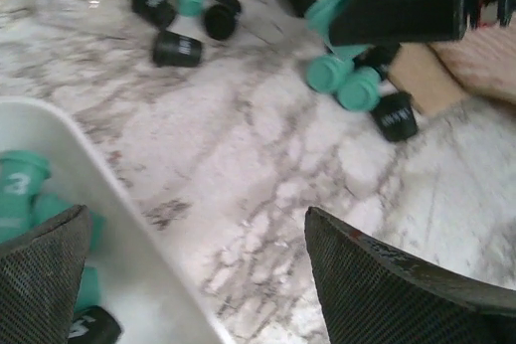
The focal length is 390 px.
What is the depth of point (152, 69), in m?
0.36
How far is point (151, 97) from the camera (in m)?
0.34
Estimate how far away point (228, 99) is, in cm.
35.8
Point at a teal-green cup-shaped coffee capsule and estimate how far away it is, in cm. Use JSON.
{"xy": [25, 171], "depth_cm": 25.5}
